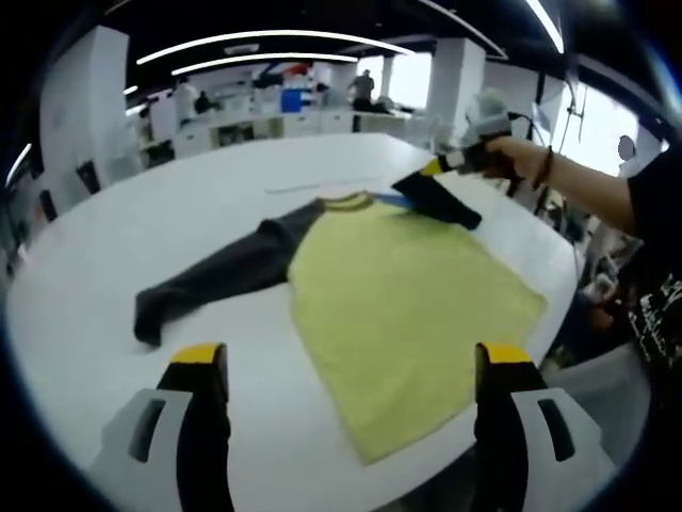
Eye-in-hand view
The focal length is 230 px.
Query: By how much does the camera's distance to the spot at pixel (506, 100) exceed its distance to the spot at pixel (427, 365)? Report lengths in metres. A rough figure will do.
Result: Around 2.72 m deeper.
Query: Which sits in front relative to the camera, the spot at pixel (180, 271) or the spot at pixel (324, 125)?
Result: The closer one is the spot at pixel (180, 271).
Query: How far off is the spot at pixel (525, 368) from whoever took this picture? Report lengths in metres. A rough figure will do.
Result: Approximately 0.06 m.
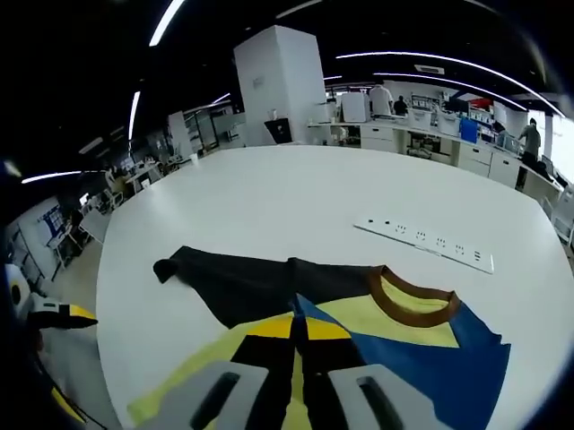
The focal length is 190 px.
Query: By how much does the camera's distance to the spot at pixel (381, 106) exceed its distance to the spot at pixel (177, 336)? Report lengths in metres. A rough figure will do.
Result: Around 2.93 m deeper.
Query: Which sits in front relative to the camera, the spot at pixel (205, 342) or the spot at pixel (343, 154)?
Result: The closer one is the spot at pixel (205, 342).
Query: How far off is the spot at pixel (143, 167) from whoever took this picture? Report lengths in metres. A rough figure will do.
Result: Approximately 3.43 m.
